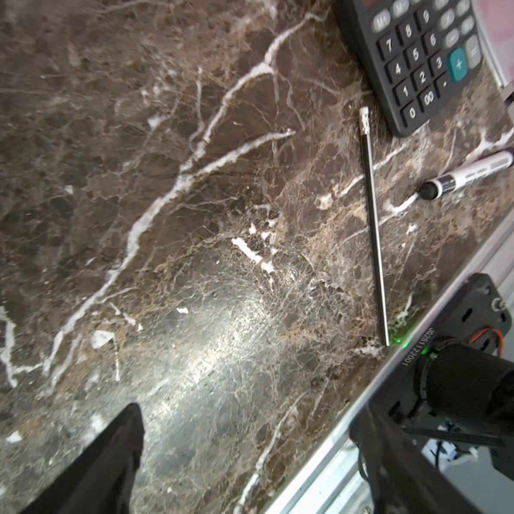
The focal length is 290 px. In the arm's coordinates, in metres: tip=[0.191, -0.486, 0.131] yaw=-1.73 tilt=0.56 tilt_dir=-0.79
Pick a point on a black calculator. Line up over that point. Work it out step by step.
Black calculator: pixel (413, 41)
Spot straight below the gripper: (194, 328)
Error right in the picture ≈ 0.164 m
Error up in the picture ≈ 0.204 m
Picture right, in the arm's axes = (cos(yaw), sin(yaw)) = (cos(-1.73), sin(-1.73)) = (-0.159, -0.987)
Picture up, in the arm's axes = (-sin(yaw), cos(yaw)) = (0.987, -0.159)
Move = error right × picture right + error up × picture up = 0.164 × (-0.159, -0.987) + 0.204 × (0.987, -0.159) = (0.175, -0.194) m
New position = tip + move = (0.191, -0.486) + (0.175, -0.194) = (0.366, -0.680) m
Distance to move = √(0.175² + (-0.194)²) = 0.261 m
Lined up to begin with (within 0.02 m)? 0.261 ≥ 0.02, so no
